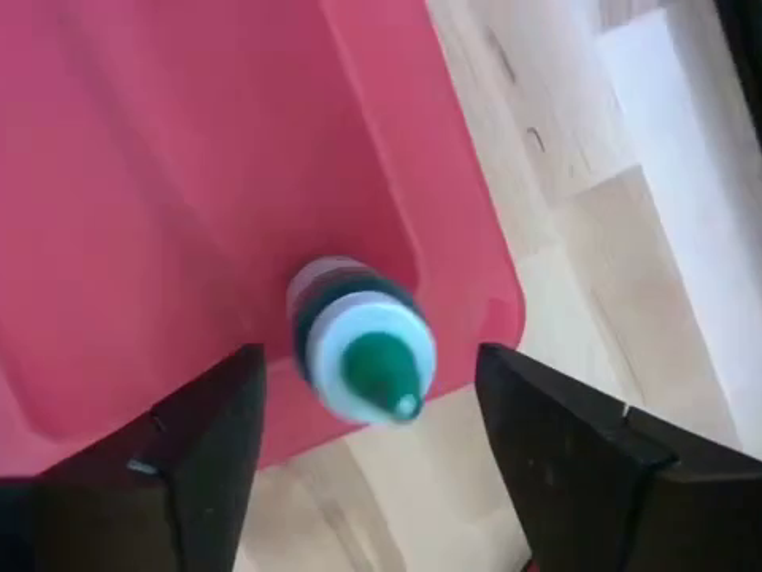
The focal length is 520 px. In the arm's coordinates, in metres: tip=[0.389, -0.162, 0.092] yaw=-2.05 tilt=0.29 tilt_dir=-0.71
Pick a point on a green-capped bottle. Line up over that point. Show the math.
Green-capped bottle: at (361, 353)
Going straight down, the gripper lands at: (383, 373)
Error right in the picture ~ -0.004 m
Error up in the picture ~ 0.004 m
Picture right, in the arm's axes = (cos(yaw), sin(yaw)) = (cos(-2.05), sin(-2.05)) = (-0.461, -0.887)
Picture up, in the arm's axes = (-sin(yaw), cos(yaw)) = (0.887, -0.461)
Move = error right * picture right + error up * picture up = -0.004 * (-0.461, -0.887) + 0.004 * (0.887, -0.461) = (0.005, 0.002) m
Target = tip + move = (0.389, -0.162) + (0.005, 0.002) = (0.394, -0.160) m
Distance to move = sqrt(0.005**2 + 0.002**2) = 0.005 m
Lined up already (within 0.02 m)? 0.005 < 0.02, so yes
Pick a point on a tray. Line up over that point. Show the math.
Tray: at (67, 207)
Going straight down, the gripper lands at: (383, 373)
Error right in the picture ~ -0.104 m
Error up in the picture ~ 0.040 m
Picture right, in the arm's axes = (cos(yaw), sin(yaw)) = (cos(-2.05), sin(-2.05)) = (-0.461, -0.887)
Picture up, in the arm's axes = (-sin(yaw), cos(yaw)) = (0.887, -0.461)
Move = error right * picture right + error up * picture up = -0.104 * (-0.461, -0.887) + 0.040 * (0.887, -0.461) = (0.083, 0.074) m
Target = tip + move = (0.389, -0.162) + (0.083, 0.074) = (0.472, -0.088) m
Distance to move = sqrt(0.083**2 + 0.074**2) = 0.111 m
Lined up already (within 0.02 m)? 0.111 >= 0.02, so no
